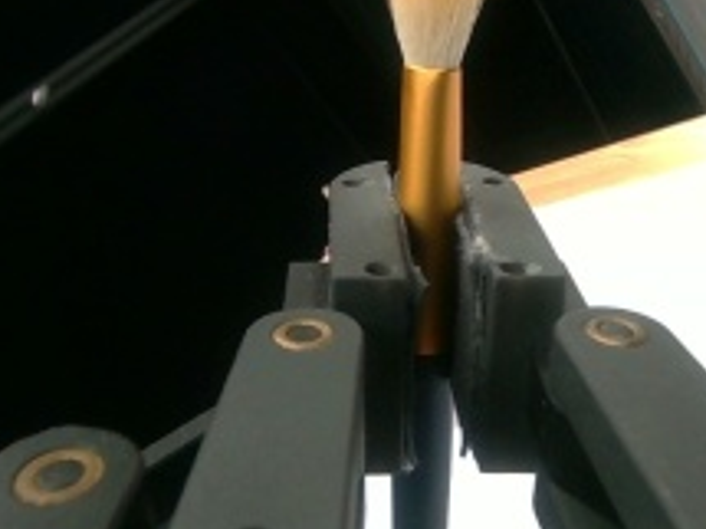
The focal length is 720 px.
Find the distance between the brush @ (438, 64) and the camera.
9.6cm

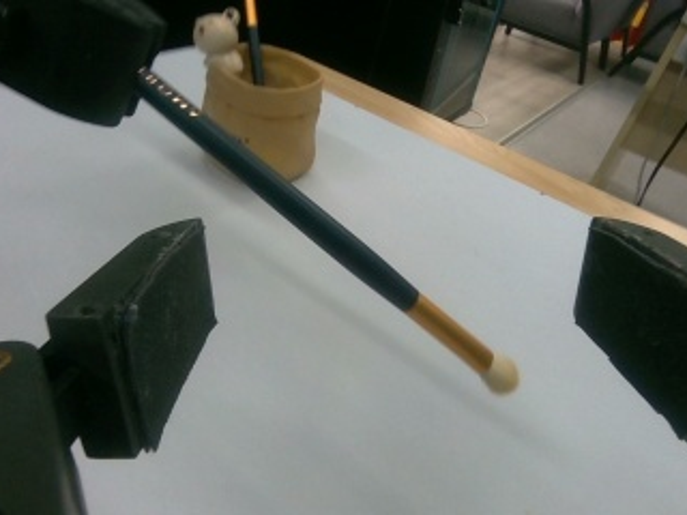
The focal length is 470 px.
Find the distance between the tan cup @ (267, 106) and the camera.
29.2cm

